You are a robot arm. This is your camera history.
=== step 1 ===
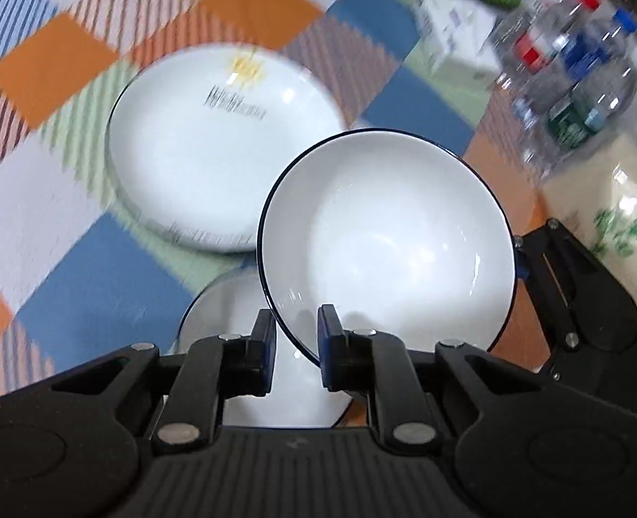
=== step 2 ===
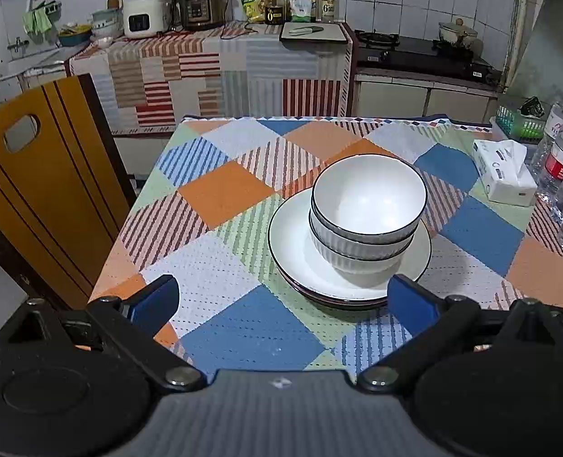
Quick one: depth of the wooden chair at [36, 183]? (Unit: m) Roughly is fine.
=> Approximately 0.51 m
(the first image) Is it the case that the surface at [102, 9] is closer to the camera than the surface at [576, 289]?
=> No
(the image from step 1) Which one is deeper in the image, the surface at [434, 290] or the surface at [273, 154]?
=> The surface at [273, 154]
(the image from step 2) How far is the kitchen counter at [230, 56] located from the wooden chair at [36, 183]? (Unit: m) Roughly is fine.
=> Approximately 1.03 m
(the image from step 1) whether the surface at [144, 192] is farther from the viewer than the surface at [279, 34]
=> No
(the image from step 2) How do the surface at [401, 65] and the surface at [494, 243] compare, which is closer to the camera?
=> The surface at [494, 243]
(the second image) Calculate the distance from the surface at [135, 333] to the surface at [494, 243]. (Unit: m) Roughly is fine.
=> Approximately 0.52 m
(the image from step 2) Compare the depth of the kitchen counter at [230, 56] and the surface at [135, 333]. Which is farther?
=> The kitchen counter at [230, 56]
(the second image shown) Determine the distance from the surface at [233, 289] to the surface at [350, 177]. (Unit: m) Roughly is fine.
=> Approximately 0.20 m
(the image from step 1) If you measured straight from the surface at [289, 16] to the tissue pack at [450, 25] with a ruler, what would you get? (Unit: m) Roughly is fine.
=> Approximately 0.21 m
